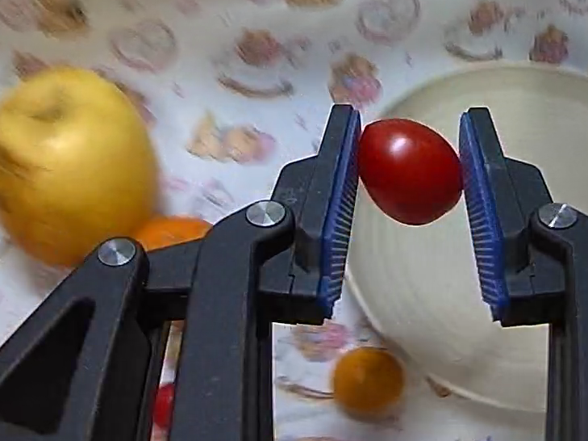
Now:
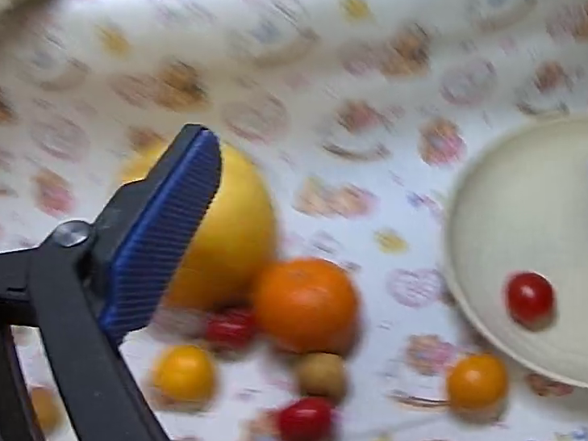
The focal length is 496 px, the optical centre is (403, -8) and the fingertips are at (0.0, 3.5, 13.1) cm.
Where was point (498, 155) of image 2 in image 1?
[418, 103]
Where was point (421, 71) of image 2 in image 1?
[332, 0]
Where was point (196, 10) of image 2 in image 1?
out of view
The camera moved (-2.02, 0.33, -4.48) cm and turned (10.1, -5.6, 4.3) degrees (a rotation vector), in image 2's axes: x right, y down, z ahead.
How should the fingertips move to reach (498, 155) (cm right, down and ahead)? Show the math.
Same point in image 1: (418, 103)
Lens distortion: too large to triangulate
Depth by eye: about 29.0 cm
Right of the camera: about 5.9 cm
Down from the camera: about 10.0 cm
From the fingertips = (right, down, depth) - fingertips = (5.9, 10.0, 29.0) - (0.0, 3.5, 13.1) = (5.9, 6.5, 15.9) cm
Between the fingers? no
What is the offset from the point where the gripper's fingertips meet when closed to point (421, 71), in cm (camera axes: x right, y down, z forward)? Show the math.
Same point in image 1: (332, 0)
Lens distortion: small
Corrected for the turn = (332, 0) rotated by (-10.1, 5.6, -4.3) degrees = (384, 92)
Disparity in x = 384 - 421 = -37 px
Pixels from centre = 384 - 403 = -19 px
Depth = (focal length * move right - pixels from centre * move ahead) / disparity = (496 * (-2.02) - (-19) * (-4.48)) / (-37) = (-1001.92 - 85.12) / (-37) = -1087.04 / (-37) = 29.4 cm
Right of the camera = (x - centre x) * depth / focal length = (421 - 403) * 29.4 / 496 = 1.1 cm
Down from the camera = (y - centre y) * depth / focal length = (71 - (-8)) * 29.4 / 496 = 4.7 cm
From the fingertips = (right, down, depth) - fingertips = (1.1, 4.7, 29.4) - (0.0, 3.5, 13.1) = (1.1, 1.2, 16.3) cm
Between the fingers? no
